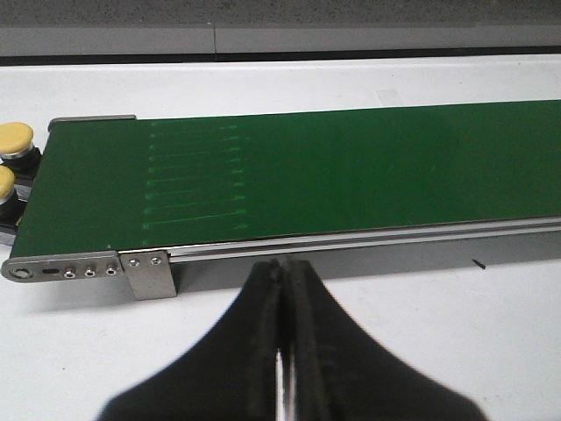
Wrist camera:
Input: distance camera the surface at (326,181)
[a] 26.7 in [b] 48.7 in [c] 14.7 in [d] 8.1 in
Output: [c] 14.7 in
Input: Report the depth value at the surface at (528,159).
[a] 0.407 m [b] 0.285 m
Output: [a] 0.407 m
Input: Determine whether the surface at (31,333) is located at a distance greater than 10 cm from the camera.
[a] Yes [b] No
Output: [a] Yes
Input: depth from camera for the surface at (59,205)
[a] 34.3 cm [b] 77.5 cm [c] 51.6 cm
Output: [a] 34.3 cm
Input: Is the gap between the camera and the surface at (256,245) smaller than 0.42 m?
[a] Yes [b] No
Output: [a] Yes
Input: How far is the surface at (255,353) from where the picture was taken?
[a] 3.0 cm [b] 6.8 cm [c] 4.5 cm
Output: [b] 6.8 cm
